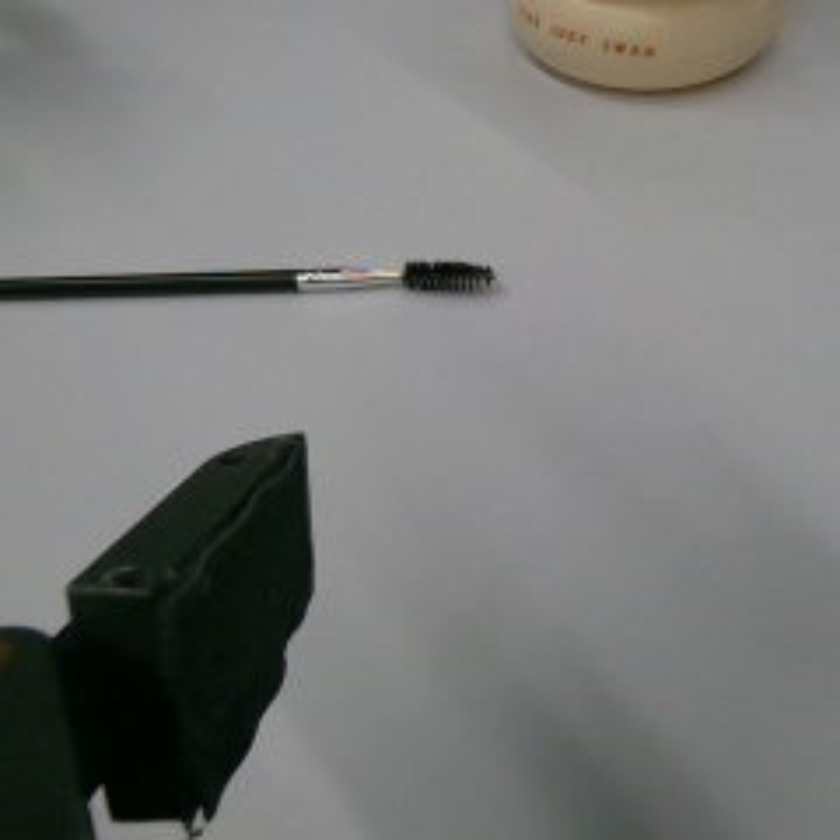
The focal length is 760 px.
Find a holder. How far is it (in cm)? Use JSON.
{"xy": [645, 40], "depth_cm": 24.6}
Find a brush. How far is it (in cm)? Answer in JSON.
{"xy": [197, 278], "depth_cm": 22.0}
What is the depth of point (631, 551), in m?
0.166
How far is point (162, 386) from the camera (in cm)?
20.1
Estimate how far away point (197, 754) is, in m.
0.068
